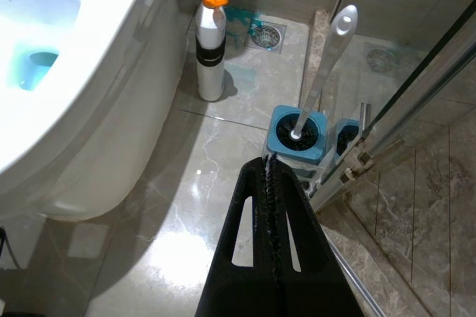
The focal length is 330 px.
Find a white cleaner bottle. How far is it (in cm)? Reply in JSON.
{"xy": [209, 18], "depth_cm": 59.5}
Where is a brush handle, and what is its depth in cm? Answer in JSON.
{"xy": [344, 23], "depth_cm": 34.7}
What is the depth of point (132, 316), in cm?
64.0
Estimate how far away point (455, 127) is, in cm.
81.8
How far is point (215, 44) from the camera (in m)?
0.641
